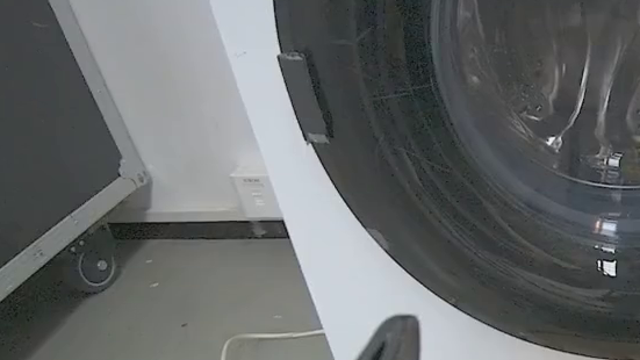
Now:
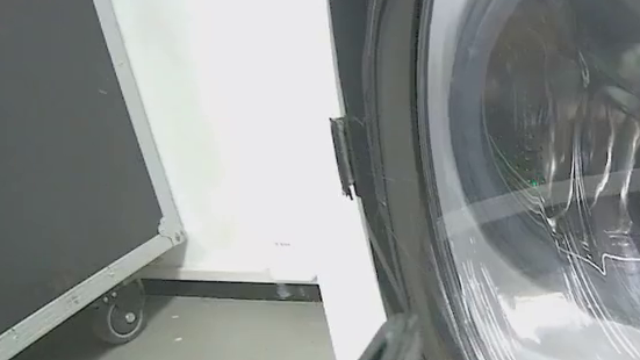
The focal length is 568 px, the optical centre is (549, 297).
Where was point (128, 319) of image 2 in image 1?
[100, 267]
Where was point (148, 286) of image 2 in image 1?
[116, 230]
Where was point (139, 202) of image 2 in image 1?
[93, 147]
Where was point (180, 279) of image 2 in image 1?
[149, 221]
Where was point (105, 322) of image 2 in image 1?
[76, 271]
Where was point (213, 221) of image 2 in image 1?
[176, 158]
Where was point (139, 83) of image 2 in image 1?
[76, 12]
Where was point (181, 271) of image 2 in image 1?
[149, 213]
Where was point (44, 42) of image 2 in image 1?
out of view
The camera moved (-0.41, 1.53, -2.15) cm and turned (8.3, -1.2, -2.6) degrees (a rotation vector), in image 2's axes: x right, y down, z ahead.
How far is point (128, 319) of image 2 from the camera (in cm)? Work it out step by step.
Match in image 1: (100, 267)
Lens distortion: too large to triangulate
Depth ≈ 109.5 cm
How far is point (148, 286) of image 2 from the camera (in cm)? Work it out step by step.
Match in image 1: (116, 230)
Lens distortion: too large to triangulate
Depth ≈ 124.3 cm
